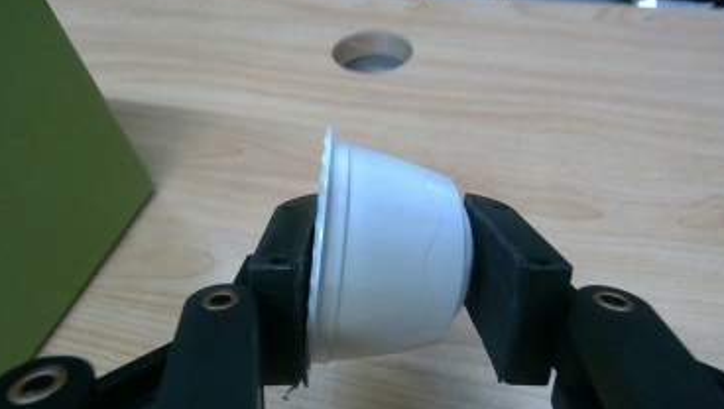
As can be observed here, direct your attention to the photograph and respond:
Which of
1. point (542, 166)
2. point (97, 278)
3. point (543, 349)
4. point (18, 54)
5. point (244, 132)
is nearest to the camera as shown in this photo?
point (543, 349)

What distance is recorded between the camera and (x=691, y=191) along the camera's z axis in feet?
0.60

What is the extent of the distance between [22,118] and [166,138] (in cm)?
9.2

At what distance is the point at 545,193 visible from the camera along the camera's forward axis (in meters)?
0.19

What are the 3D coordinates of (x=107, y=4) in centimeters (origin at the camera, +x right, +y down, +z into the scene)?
(-20.3, -15.9, 33.3)

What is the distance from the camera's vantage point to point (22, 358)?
5.50 inches

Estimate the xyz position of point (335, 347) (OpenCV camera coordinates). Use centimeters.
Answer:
(-0.5, 2.8, 8.2)

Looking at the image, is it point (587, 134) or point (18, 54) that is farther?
point (587, 134)

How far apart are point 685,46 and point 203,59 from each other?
0.951ft

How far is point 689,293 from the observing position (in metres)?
0.15

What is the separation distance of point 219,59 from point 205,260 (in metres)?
0.15

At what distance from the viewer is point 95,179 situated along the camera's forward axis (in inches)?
6.29

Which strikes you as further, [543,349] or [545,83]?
[545,83]

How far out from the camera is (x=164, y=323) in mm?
152

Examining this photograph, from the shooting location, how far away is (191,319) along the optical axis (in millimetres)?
62

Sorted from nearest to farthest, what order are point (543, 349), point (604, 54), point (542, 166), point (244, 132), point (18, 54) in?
point (543, 349) → point (18, 54) → point (542, 166) → point (244, 132) → point (604, 54)

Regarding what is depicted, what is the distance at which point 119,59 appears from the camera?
10.91 inches

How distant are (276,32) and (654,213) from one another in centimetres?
24.2

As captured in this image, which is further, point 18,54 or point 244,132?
point 244,132

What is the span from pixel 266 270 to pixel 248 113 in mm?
180

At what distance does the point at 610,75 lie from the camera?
9.43 inches

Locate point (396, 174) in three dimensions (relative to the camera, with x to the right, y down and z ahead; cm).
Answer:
(0.7, -0.6, 8.9)

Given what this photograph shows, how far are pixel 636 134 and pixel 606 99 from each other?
0.03 metres
